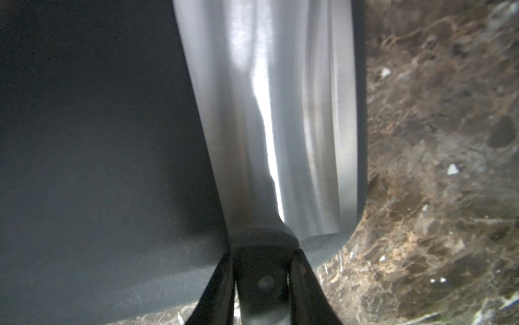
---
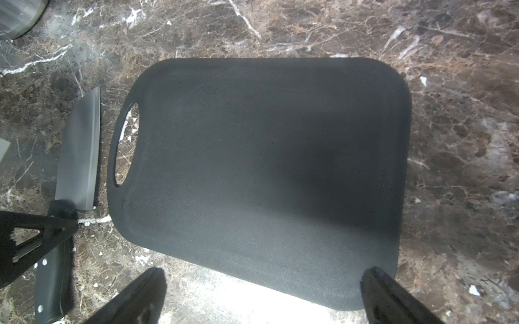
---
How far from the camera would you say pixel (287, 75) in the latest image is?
19.9 centimeters.
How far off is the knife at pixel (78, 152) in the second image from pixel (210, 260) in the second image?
22.2 centimeters.
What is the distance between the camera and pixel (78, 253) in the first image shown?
9.3 centimeters.
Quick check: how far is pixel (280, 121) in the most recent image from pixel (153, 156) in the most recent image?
14.6 centimeters.
